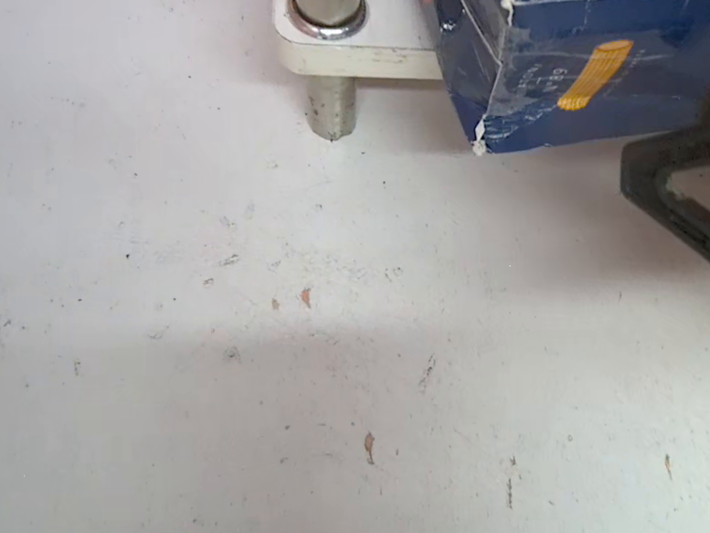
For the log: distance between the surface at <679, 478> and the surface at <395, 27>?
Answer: Approximately 8.0 inches
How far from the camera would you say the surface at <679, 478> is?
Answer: Approximately 9.0 inches
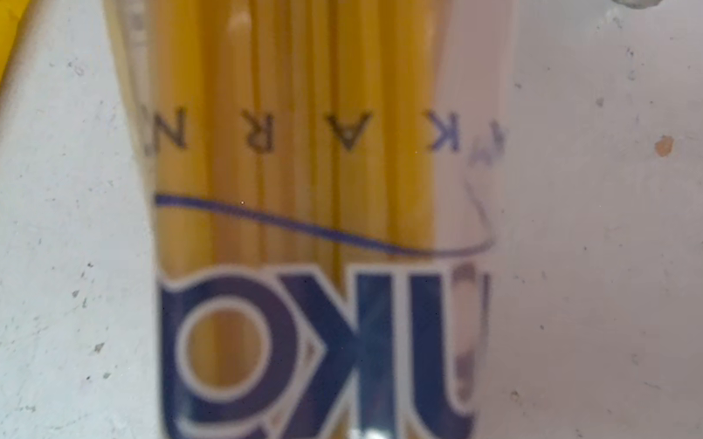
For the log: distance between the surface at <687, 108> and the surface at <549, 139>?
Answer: Approximately 2.1 inches
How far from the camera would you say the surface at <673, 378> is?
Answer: Approximately 8.8 inches
